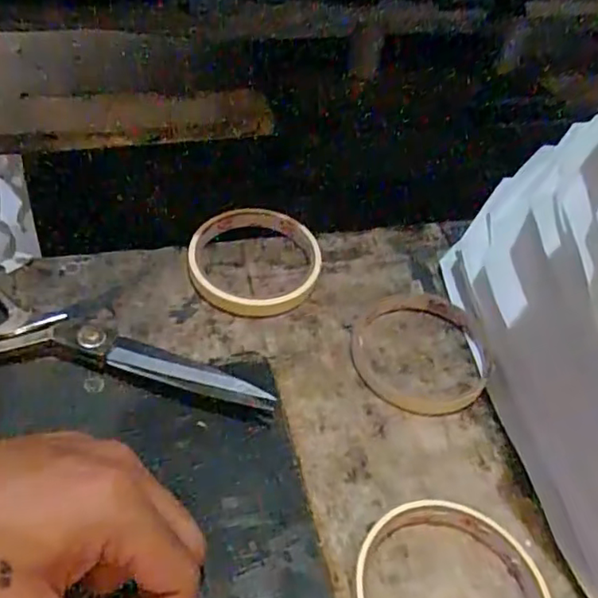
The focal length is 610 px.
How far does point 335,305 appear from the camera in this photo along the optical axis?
0.405 m

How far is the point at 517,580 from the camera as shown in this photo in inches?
11.67

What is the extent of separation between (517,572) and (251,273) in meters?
0.229

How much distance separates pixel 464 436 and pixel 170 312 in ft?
0.625

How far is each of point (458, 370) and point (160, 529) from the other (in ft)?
0.703

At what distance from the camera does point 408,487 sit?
328 millimetres

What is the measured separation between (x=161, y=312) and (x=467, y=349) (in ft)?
0.642

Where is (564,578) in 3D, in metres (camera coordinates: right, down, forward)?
(0.125, 0.132, 0.305)

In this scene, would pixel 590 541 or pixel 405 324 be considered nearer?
pixel 590 541

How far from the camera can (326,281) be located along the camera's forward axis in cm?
41.6

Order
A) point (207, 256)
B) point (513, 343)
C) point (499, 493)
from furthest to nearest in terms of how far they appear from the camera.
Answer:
1. point (207, 256)
2. point (513, 343)
3. point (499, 493)

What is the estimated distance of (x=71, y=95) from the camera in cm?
48.6

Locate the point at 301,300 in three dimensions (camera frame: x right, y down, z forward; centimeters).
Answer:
(0.1, 0.1, 40.1)

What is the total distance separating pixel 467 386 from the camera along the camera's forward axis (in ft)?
1.212

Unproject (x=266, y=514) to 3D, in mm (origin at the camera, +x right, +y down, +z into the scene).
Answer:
(-17, 106, 305)

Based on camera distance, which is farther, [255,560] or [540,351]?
[540,351]

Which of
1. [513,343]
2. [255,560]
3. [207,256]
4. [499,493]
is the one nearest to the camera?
[255,560]

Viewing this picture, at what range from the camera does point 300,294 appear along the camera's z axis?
39.7cm

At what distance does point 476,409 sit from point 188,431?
16.5cm

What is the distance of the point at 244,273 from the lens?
1.357 feet

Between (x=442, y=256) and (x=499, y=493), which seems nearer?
(x=499, y=493)

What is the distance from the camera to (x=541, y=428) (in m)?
0.336

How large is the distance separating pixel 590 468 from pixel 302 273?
198 mm
